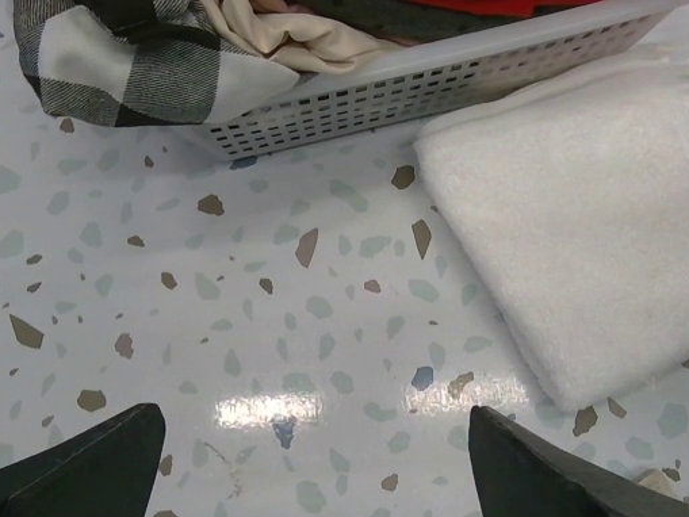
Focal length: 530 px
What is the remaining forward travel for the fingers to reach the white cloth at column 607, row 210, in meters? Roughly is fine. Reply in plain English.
Only counting the approach direction, the white cloth at column 607, row 210 is forward of the fingertip plane by 0.17 m.

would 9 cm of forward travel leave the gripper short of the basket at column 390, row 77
Yes.

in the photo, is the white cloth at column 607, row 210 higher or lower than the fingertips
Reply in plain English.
In the photo, the white cloth at column 607, row 210 appears higher than the fingertips.

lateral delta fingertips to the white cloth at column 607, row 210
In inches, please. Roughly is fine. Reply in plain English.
To line the gripper up with the white cloth at column 607, row 210, it needs to move 6 in right.

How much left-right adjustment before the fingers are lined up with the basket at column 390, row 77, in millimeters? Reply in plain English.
The side offset from the fingertips to the basket at column 390, row 77 works out to 32 mm right.

